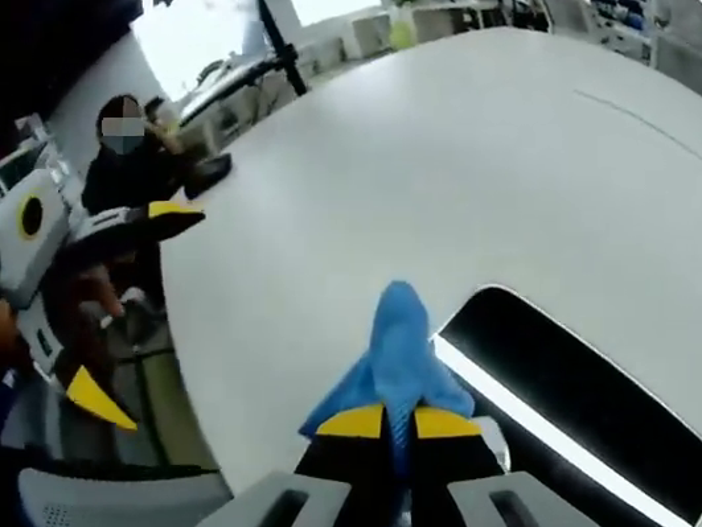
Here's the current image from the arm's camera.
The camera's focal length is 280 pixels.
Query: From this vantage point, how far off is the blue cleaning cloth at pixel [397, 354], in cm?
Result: Approximately 10.9 cm.
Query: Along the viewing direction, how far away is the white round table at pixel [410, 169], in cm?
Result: Approximately 23.8 cm.
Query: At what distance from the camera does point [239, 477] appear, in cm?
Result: Approximately 13.2 cm.
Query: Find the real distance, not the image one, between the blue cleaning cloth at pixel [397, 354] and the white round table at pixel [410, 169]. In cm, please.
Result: Approximately 18.1 cm.
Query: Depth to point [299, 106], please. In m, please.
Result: Approximately 0.479 m.
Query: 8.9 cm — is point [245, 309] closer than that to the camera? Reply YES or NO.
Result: NO.
